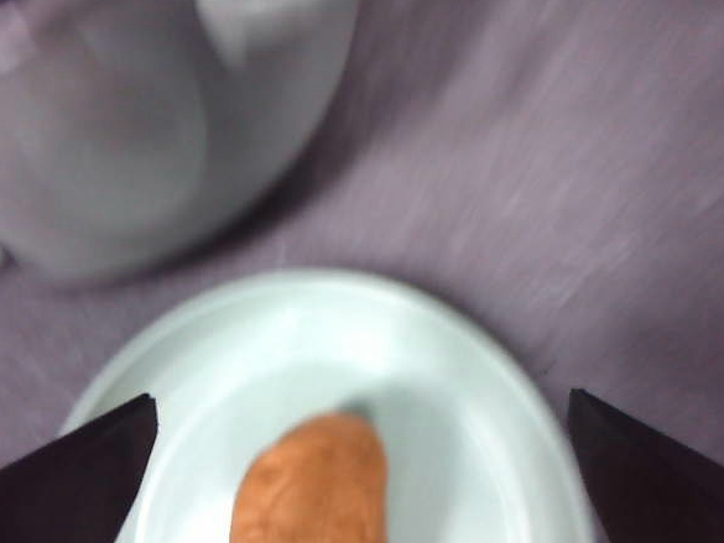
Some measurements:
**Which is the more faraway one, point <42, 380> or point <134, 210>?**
Point <42, 380>.

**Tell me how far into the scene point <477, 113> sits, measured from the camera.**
27.5 centimetres.

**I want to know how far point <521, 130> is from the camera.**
27.1 centimetres.

